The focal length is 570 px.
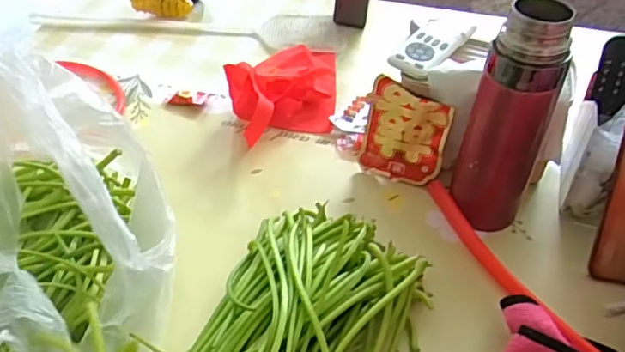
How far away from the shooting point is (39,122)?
1.110ft

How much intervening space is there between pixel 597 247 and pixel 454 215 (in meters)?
0.127

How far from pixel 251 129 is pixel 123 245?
28.5cm

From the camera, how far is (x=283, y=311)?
1.365 feet

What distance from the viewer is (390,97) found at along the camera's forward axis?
1.931 ft

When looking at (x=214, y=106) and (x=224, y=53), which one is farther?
(x=224, y=53)

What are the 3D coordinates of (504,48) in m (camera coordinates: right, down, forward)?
(0.153, -0.101, 0.457)

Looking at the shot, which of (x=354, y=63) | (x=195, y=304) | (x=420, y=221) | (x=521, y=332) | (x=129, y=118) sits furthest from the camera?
(x=354, y=63)

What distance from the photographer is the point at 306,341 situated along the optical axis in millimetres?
412

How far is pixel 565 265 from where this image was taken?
537mm

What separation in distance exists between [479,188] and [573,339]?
0.502 ft

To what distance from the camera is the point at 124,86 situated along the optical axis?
2.391 ft

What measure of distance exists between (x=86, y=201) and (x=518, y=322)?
326 millimetres

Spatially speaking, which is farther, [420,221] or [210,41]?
[210,41]

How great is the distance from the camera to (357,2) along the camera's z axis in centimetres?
83.1

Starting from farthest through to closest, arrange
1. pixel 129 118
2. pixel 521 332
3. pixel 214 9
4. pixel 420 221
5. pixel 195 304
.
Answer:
1. pixel 214 9
2. pixel 129 118
3. pixel 420 221
4. pixel 195 304
5. pixel 521 332

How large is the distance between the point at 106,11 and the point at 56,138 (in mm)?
596

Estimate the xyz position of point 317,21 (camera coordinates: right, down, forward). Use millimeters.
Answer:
(7, -232, 862)

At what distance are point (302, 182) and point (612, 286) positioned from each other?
306 millimetres

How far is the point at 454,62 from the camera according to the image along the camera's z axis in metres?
0.585

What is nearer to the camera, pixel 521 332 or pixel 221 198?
pixel 521 332

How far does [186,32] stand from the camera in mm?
850

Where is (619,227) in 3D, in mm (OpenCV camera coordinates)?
(267, 44, 500)
